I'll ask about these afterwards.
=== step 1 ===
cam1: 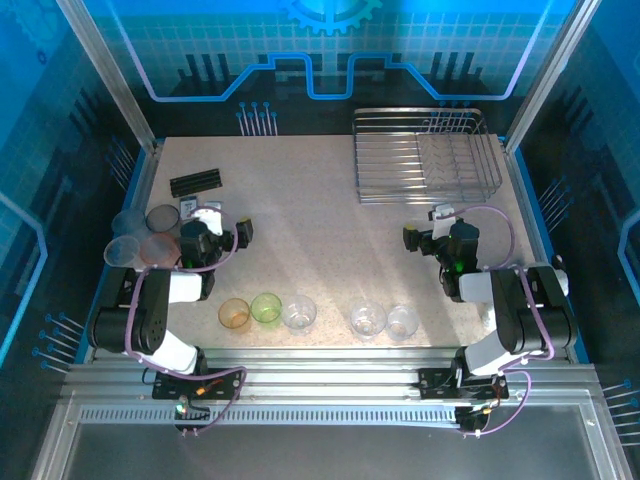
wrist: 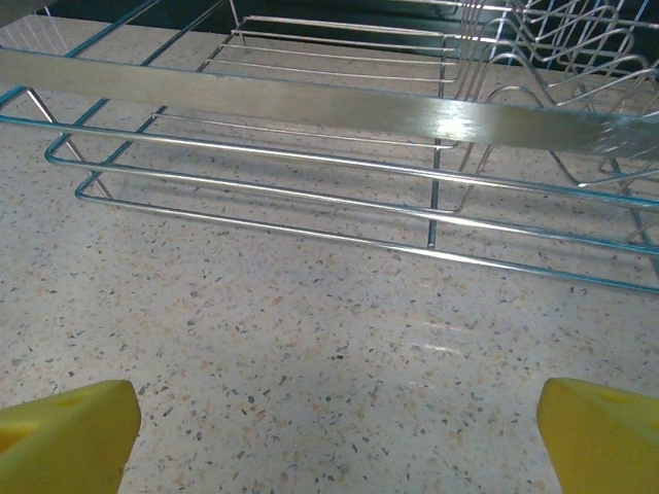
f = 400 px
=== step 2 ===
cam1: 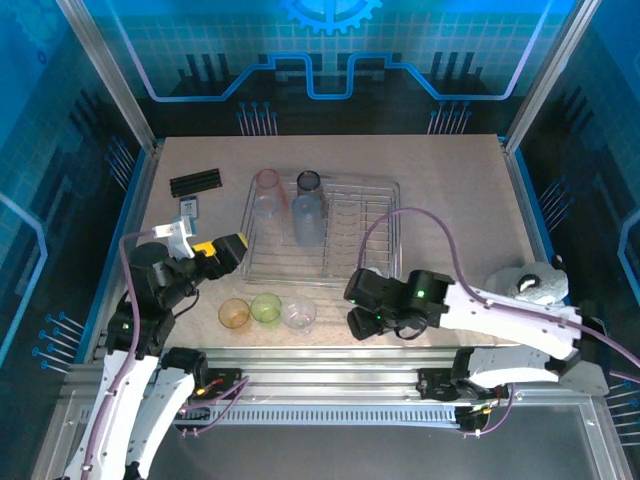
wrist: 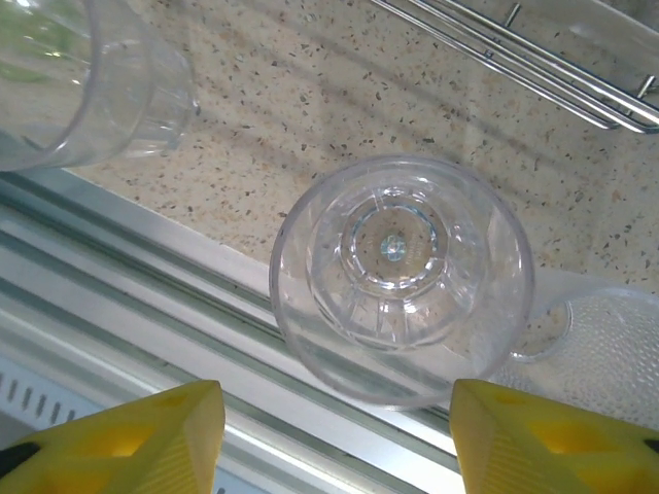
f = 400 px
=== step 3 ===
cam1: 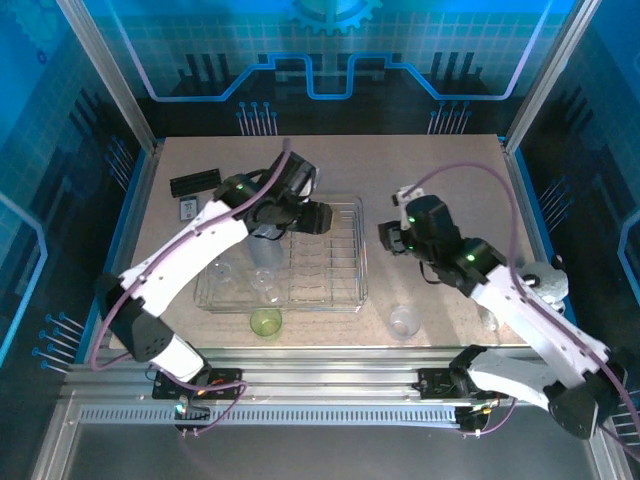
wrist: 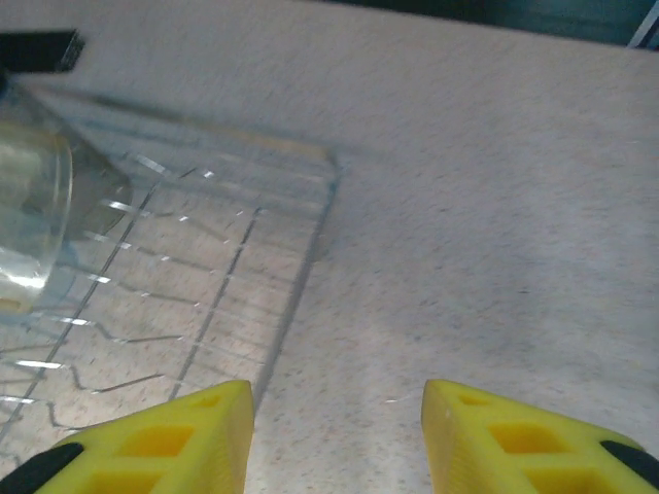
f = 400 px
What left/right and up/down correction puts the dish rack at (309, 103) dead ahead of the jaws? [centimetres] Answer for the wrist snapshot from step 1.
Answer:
1.0 centimetres to the left, 5.5 centimetres up.
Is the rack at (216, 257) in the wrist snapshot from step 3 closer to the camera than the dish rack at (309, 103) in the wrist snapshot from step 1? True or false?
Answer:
False.
